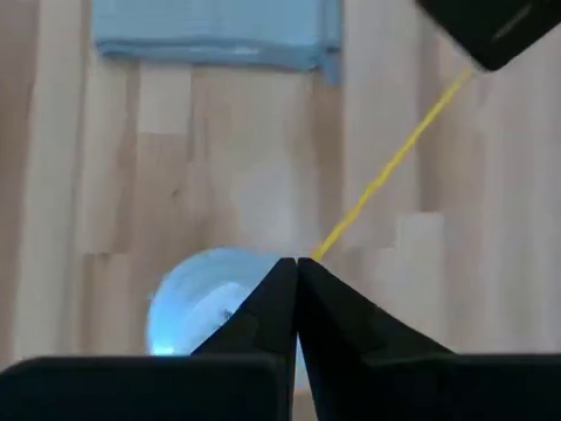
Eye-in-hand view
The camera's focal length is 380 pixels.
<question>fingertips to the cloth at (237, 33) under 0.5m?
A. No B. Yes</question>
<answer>B</answer>
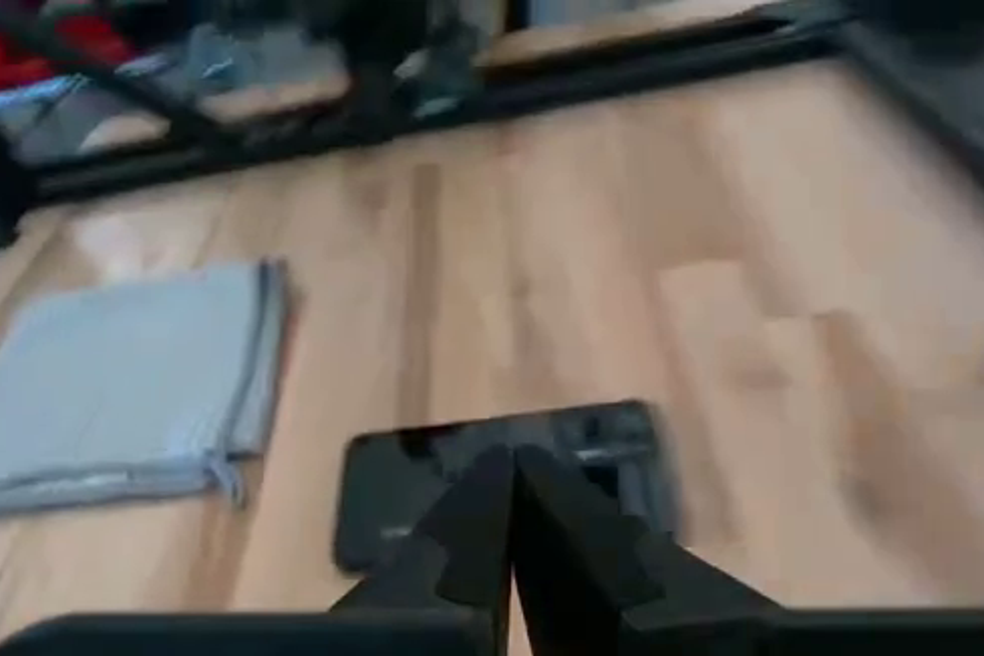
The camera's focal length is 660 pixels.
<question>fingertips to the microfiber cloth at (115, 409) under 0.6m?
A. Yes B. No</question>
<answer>A</answer>
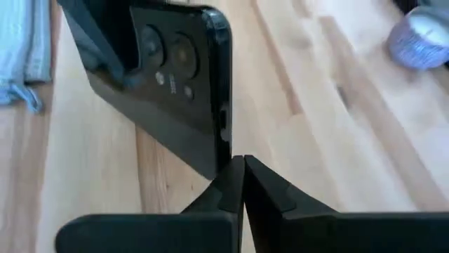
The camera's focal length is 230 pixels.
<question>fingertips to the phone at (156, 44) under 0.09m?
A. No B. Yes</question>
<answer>B</answer>
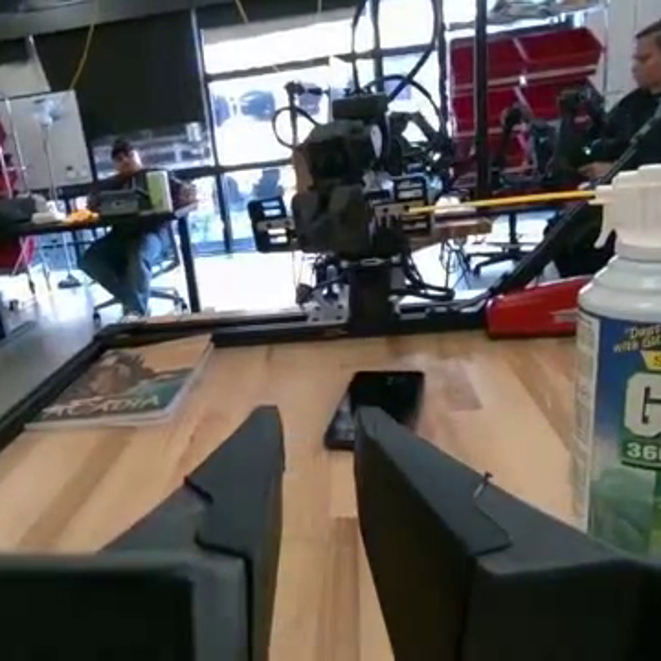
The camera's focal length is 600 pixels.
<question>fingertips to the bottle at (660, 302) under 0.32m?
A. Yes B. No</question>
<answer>A</answer>
